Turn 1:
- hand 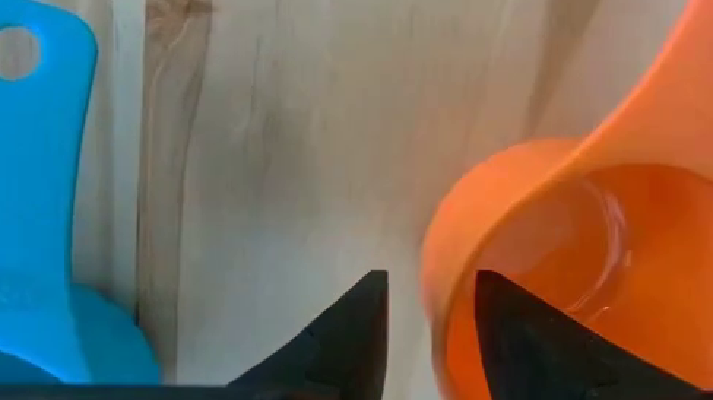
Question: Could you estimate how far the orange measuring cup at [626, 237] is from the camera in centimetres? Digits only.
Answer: 12.9

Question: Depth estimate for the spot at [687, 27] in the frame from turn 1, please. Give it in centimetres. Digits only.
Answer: 7.7

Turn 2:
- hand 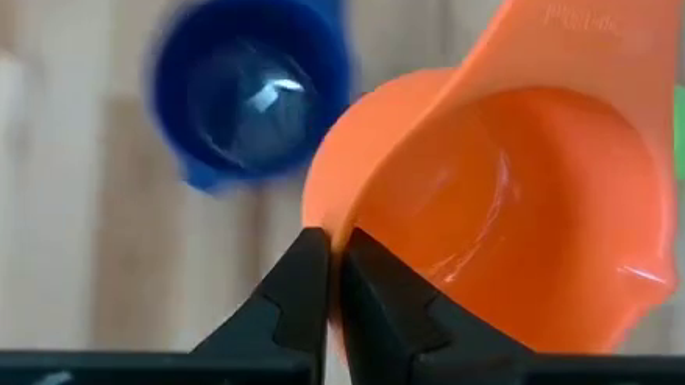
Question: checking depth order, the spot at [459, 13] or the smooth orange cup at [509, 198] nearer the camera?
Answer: smooth orange cup at [509, 198]

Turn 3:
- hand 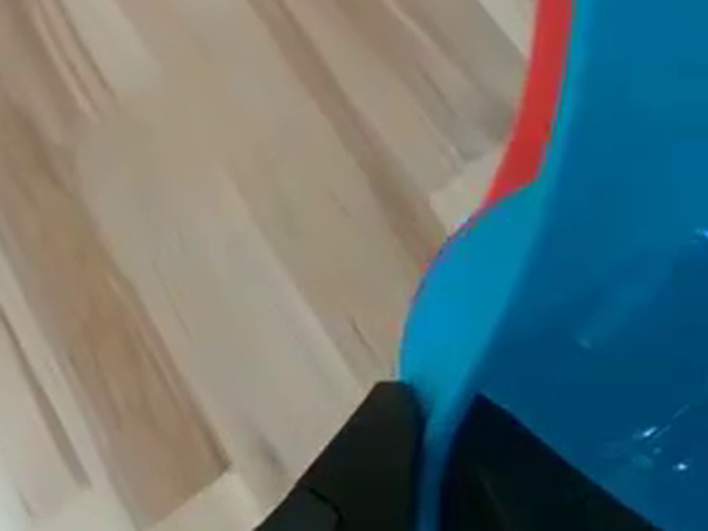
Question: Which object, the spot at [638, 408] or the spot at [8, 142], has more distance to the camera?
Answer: spot at [8, 142]

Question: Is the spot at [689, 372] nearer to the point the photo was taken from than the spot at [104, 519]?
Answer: Yes

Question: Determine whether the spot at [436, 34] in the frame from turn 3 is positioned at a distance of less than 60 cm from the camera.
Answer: Yes

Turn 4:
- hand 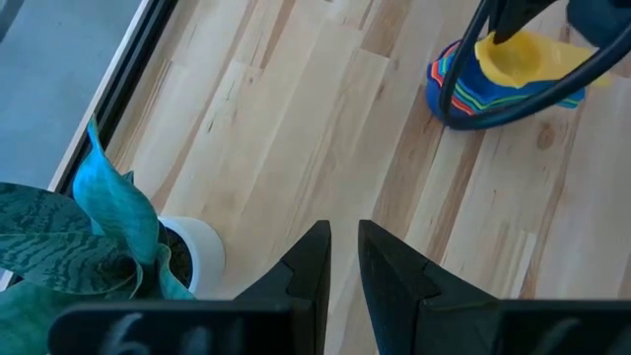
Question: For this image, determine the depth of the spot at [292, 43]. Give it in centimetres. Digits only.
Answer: 39.1

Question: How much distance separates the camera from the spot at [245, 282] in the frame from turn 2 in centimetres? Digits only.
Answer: 25.3

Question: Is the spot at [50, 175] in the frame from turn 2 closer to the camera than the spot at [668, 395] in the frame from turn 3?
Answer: No

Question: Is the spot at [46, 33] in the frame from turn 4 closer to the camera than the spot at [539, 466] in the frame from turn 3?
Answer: No

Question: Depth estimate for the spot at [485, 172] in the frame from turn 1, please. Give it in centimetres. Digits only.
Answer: 12.8

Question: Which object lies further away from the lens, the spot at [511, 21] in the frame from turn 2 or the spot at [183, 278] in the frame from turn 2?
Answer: spot at [183, 278] in the frame from turn 2

